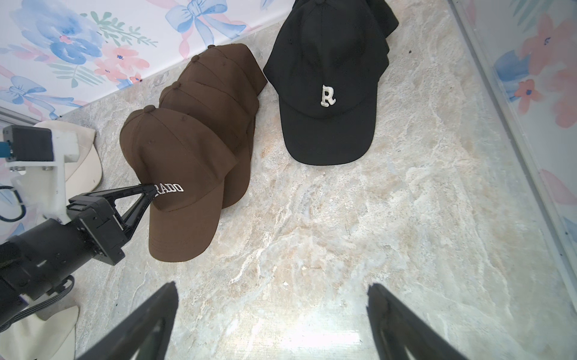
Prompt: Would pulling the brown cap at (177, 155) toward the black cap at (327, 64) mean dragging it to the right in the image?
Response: Yes.

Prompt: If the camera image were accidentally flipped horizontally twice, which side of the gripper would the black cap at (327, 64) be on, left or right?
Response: Right.

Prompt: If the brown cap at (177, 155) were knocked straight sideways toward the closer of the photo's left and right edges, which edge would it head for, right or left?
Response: Left.

